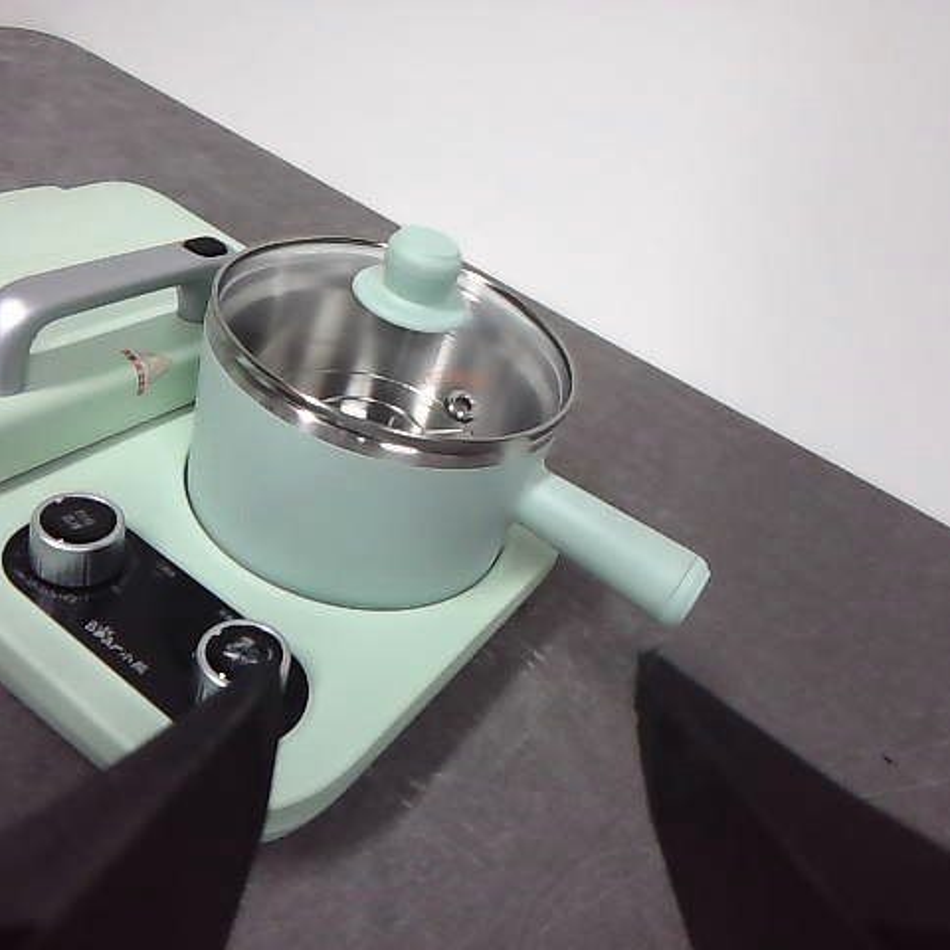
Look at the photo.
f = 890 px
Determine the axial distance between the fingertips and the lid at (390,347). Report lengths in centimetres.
28.2 centimetres
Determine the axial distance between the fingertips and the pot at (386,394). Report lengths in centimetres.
30.2 centimetres
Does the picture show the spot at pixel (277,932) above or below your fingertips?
Below
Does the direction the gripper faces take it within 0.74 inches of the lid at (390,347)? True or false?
False
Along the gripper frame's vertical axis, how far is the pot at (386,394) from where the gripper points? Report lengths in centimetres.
Down 4.6 centimetres
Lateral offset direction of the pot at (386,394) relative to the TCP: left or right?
Left
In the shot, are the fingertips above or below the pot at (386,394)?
Below
